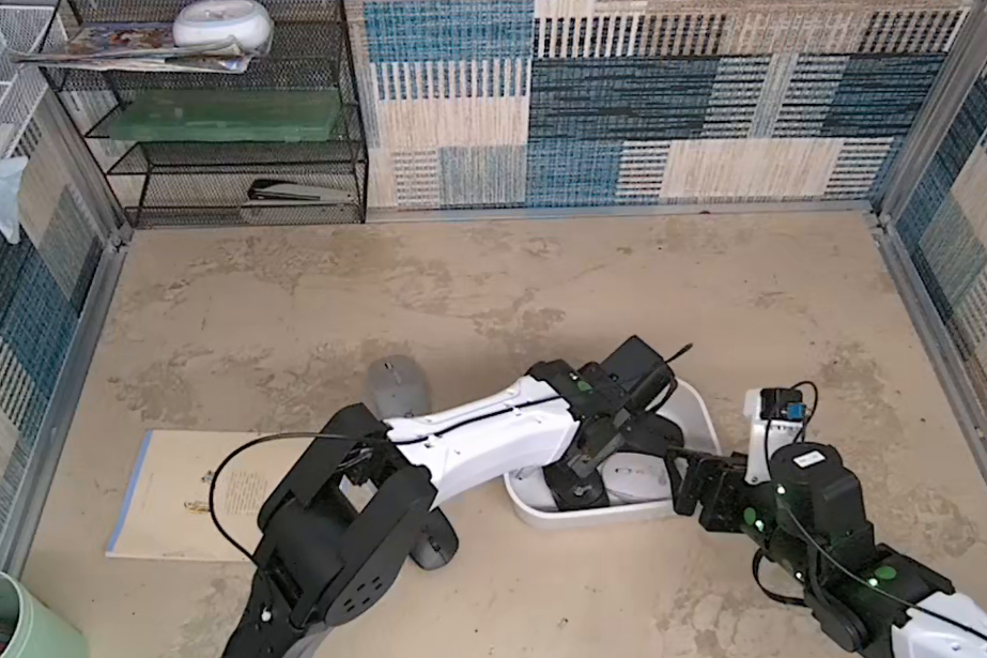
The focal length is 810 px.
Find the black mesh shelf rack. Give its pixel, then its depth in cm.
(214, 105), 109.0 cm
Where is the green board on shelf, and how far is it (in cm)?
(221, 116), 98.6 cm
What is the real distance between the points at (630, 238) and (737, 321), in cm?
19.8
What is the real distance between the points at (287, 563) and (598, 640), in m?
0.430
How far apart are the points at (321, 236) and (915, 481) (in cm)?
84.4
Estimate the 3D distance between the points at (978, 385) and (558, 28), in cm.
72.5
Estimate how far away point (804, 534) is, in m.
0.644
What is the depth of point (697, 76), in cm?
109.7
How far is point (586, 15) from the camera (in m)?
1.022
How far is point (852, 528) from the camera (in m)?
0.650
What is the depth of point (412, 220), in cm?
125.9
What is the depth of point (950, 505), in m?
0.933
